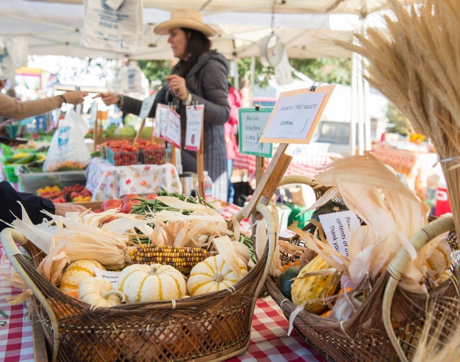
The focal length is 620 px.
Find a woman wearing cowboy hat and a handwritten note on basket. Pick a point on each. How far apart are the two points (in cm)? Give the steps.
Woman wearing cowboy hat: pixel (192, 87), depth ~ 319.1 cm
Handwritten note on basket: pixel (296, 115), depth ~ 144.8 cm
Offset in the image plane ~ 48.0 cm
Depth offset = 319.1 - 144.8 = 174.3 cm
Distance = sqrt(offset in the image plane**2 + depth offset**2) = sqrt(48.0**2 + 174.3**2) = 180.8 cm
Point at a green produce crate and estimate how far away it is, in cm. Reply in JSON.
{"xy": [49, 180], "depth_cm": 342.3}
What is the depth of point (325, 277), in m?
1.314
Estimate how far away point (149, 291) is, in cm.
131.6
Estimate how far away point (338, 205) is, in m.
1.619
